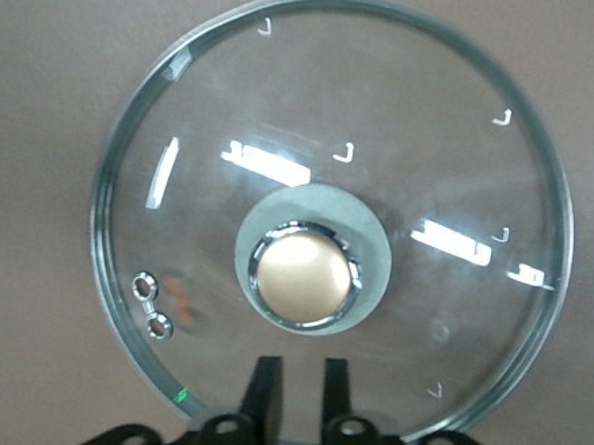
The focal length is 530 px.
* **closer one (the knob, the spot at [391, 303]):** The knob
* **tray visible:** No
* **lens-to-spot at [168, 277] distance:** 28.2 centimeters
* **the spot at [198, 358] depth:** 28.7 centimeters
